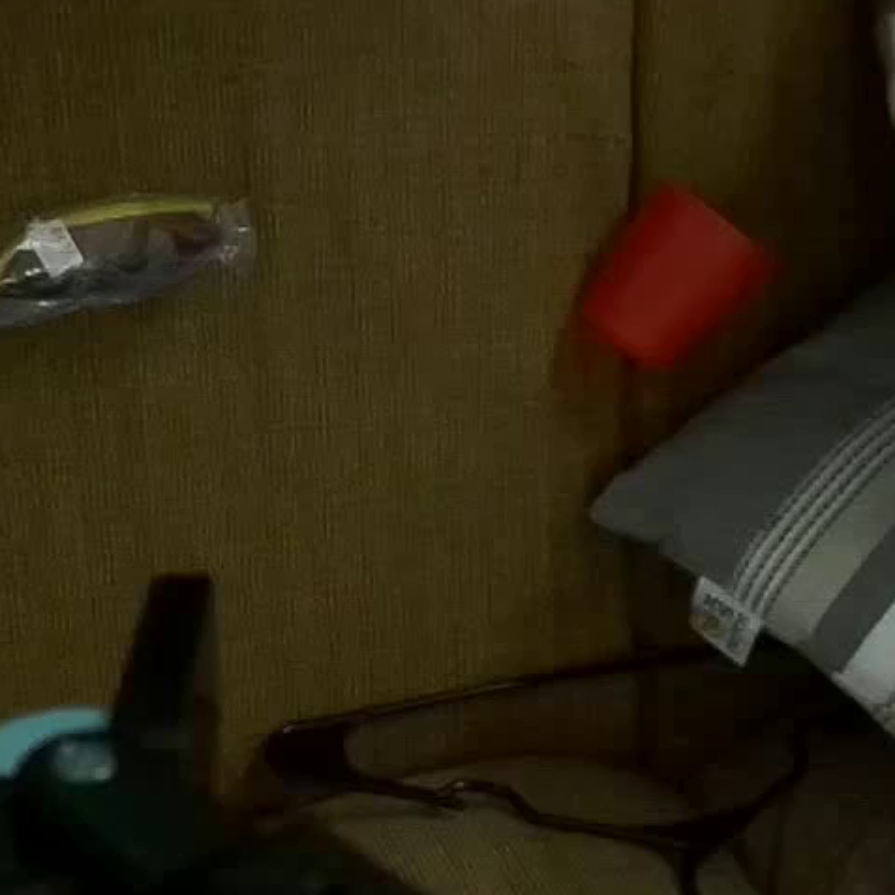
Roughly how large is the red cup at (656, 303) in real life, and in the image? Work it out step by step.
Physical size ~ 8.4 cm
Endpoints: (619, 349), (724, 220)
Size in pixels = sqrt((724 - 619)**2 + (349 - 220)**2) = 166 px
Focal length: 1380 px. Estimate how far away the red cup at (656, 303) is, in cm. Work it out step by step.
Depth = focal length * physical size / size in pixels = 1380 * 8.4 / 166 = 69.8 cm
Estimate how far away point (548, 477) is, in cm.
76.3
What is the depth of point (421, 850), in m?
0.755
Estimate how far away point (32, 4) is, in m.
0.639
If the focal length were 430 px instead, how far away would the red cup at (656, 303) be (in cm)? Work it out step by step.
Depth = focal length * physical size / size in pixels = 430 * 8.4 / 166 = 21.8 cm
